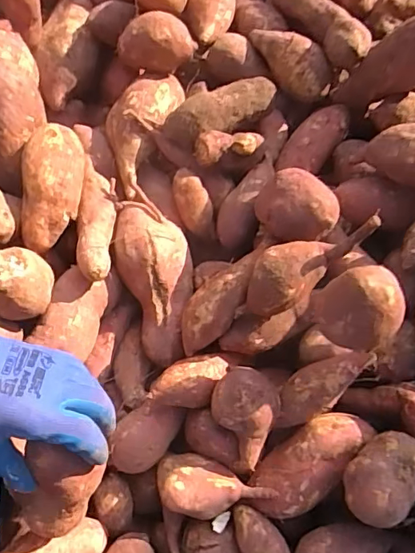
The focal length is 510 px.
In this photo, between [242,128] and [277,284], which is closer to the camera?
[277,284]

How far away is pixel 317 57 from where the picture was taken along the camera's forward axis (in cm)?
62.0

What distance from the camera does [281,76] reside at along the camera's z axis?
2.087ft

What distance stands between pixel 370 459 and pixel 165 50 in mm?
481

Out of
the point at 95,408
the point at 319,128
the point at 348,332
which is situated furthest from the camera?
the point at 319,128

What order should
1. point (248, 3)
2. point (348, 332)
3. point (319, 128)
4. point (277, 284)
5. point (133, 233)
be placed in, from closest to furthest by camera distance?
point (348, 332) → point (277, 284) → point (133, 233) → point (319, 128) → point (248, 3)

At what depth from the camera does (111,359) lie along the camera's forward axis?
22.19 inches

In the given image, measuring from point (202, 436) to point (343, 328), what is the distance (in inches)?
7.20

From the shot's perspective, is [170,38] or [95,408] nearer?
[95,408]

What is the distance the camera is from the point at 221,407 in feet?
1.53

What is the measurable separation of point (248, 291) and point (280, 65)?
294 millimetres

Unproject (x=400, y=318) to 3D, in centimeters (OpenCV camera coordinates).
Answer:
(14.1, 3.4, 39.5)

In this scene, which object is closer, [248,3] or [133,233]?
[133,233]

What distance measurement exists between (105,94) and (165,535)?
21.58 inches

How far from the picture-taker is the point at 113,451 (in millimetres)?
497

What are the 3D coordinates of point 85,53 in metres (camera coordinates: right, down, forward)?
(-0.153, -0.269, 0.648)

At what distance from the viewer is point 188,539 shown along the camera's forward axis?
486 mm

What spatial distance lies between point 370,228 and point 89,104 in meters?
0.41

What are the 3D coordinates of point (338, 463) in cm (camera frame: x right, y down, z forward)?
(12.3, 17.8, 47.5)

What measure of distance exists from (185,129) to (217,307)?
8.15 inches

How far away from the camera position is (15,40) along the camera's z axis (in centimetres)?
60.4

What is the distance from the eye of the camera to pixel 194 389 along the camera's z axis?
489 millimetres

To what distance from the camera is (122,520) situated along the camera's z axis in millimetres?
514
